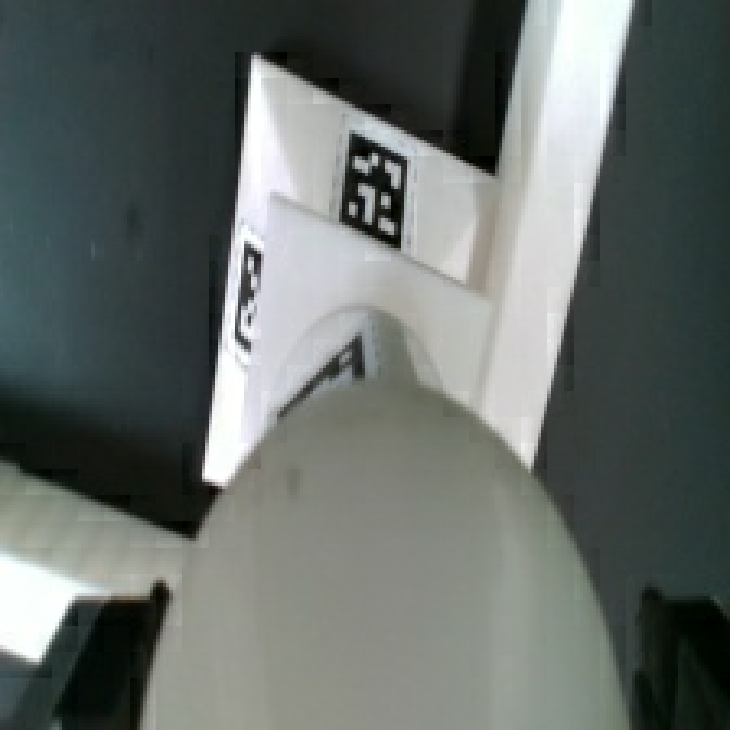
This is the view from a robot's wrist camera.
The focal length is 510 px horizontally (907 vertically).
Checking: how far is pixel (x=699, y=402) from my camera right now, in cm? 20.4cm, roughly.
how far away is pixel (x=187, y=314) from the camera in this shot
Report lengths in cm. Roughly 18.4cm.
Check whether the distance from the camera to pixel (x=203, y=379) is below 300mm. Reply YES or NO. YES.
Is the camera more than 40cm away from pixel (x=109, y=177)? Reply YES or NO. NO.
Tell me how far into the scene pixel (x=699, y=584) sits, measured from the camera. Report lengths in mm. Its depth is about 217mm.
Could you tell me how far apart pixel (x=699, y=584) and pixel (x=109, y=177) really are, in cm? 24.7cm
